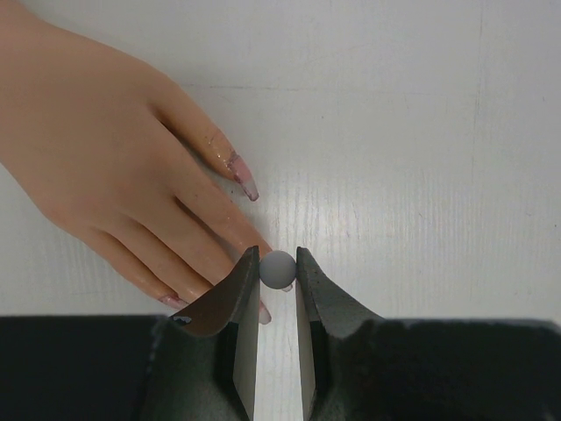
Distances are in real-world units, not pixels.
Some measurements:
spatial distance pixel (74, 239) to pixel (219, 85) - 11.2 cm
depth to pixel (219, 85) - 18.6 cm
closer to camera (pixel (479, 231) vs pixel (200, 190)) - pixel (200, 190)
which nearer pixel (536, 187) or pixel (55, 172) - pixel (55, 172)
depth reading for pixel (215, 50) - 18.3 cm
